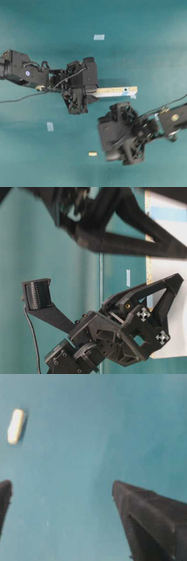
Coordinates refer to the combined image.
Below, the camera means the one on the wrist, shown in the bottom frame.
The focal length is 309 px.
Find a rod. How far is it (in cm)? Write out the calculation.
Location: (16, 426)
Endpoints: (10, 444), (21, 410)
Apparent span = √((21 - 10)² + (444 - 410)²) = 36 px
Actual span ≈ 2.9 cm
Distance from the camera = focal length × actual span / apparent span = 309 × 2.9 / 36 = 24.9 cm
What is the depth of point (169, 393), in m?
0.264
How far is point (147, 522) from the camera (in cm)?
10.8
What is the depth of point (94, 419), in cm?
26.3
